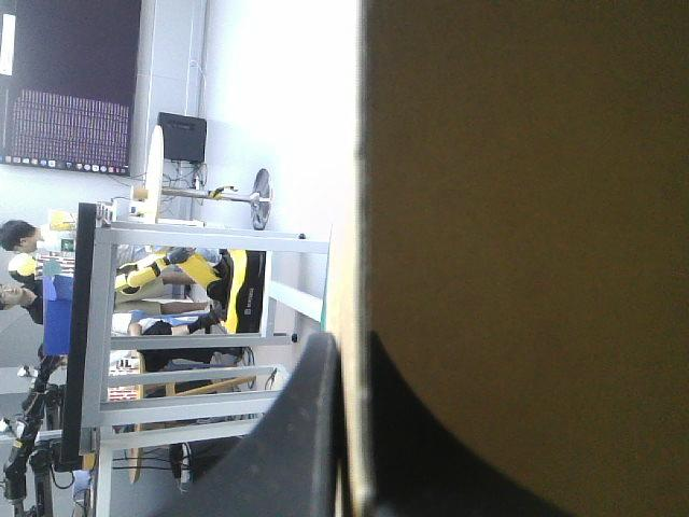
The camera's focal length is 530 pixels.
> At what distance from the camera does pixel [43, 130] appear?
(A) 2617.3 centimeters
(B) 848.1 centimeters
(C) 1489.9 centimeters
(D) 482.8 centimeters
D
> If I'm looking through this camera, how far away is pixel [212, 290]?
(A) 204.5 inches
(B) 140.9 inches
B
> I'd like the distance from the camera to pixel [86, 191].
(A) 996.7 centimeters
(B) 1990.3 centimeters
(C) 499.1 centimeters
C
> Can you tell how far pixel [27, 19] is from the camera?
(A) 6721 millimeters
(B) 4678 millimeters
B
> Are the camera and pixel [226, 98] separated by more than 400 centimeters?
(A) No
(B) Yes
B
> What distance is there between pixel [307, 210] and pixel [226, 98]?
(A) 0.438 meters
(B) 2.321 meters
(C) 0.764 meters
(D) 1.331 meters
B
